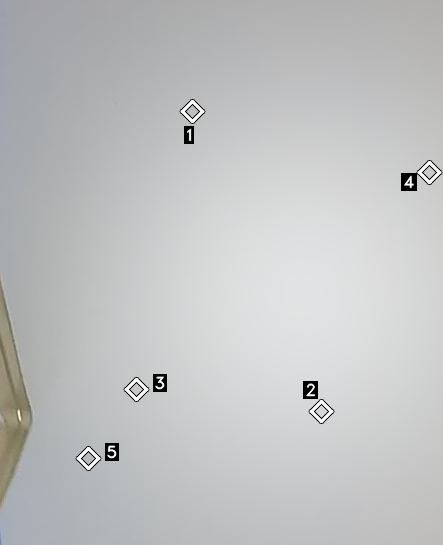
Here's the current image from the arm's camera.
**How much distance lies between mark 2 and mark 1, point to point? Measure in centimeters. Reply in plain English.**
Roughly 30.4 cm in a straight line.

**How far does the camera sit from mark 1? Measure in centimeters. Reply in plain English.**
I'd estimate 40.4 cm.

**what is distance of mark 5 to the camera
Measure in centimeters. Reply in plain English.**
Mark 5 sits about 38.0 cm away.

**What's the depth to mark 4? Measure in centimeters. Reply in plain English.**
40.7 cm from the camera.

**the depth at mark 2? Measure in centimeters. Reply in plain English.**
Looks like 39.0 cm.

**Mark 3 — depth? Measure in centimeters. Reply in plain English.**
The depth is 38.6 cm.

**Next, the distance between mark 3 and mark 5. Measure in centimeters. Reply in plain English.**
Around 8.5 cm.

